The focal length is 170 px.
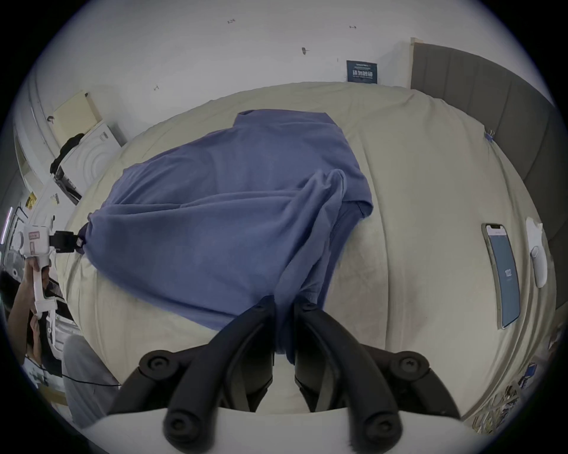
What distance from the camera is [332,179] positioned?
0.16 metres

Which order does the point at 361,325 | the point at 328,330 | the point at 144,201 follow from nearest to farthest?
the point at 328,330, the point at 361,325, the point at 144,201

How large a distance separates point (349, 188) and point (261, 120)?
193 mm

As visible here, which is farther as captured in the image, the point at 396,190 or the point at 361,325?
the point at 396,190

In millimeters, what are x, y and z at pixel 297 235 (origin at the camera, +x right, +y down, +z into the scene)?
(11, 7, 137)

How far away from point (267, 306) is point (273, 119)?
10.57 inches

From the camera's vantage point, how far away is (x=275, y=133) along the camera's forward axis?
0.22 meters

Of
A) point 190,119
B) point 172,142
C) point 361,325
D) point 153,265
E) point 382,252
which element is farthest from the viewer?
point 190,119

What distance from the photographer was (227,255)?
0.15 m

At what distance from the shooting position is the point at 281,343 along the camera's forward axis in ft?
0.29

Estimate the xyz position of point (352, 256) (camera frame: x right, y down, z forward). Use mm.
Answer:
(61, 26, 139)

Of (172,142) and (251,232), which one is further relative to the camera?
(172,142)

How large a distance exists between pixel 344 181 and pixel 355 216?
0.120 feet

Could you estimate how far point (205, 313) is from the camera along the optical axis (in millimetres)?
137

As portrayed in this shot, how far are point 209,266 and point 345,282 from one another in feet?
0.42

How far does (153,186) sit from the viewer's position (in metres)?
0.24

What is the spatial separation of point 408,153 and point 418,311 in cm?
22.2

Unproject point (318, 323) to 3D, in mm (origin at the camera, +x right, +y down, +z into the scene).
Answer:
(16, 47, 72)

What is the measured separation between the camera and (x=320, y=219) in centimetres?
13.6

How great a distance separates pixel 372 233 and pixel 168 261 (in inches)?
8.81

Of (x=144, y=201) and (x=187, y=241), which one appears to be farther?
(x=144, y=201)

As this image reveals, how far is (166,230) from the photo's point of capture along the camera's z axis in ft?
0.57

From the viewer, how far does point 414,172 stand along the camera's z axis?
177mm
